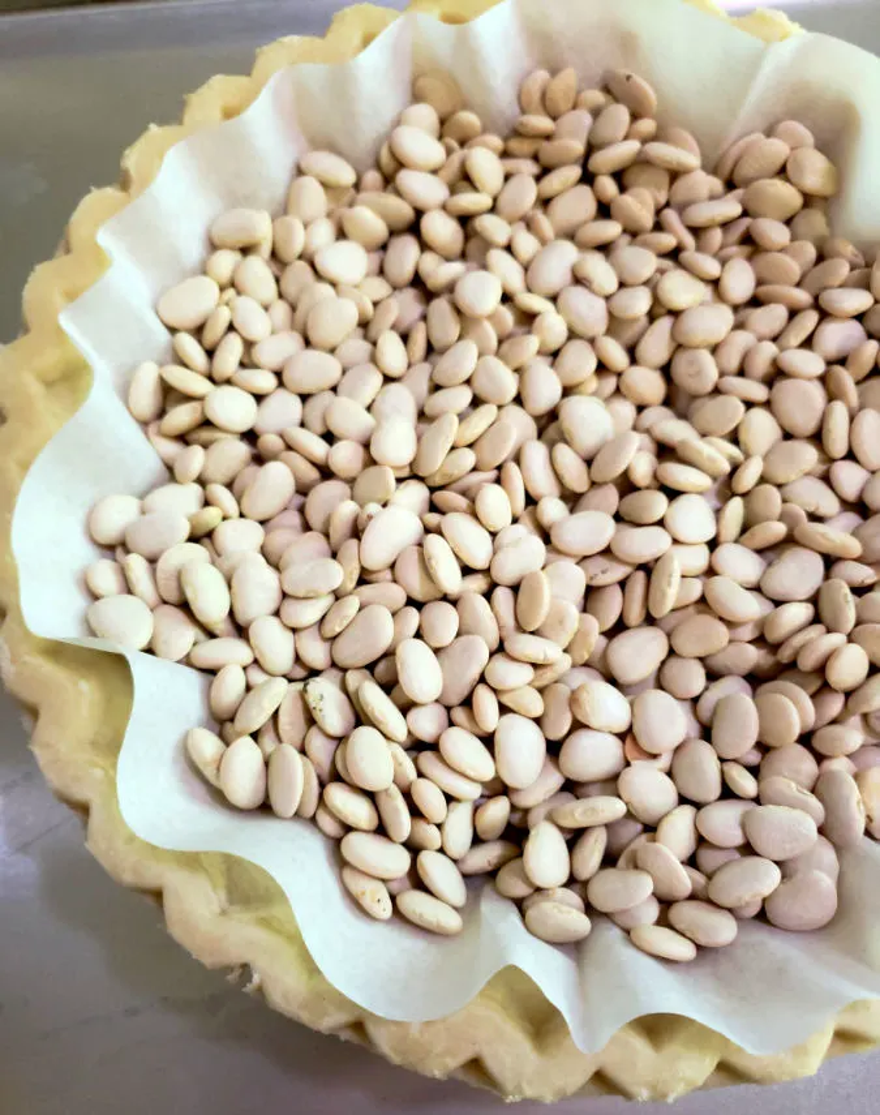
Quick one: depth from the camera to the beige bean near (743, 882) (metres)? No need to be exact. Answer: around 0.30 meters
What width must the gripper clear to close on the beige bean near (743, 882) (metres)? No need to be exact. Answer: around 0.01 meters
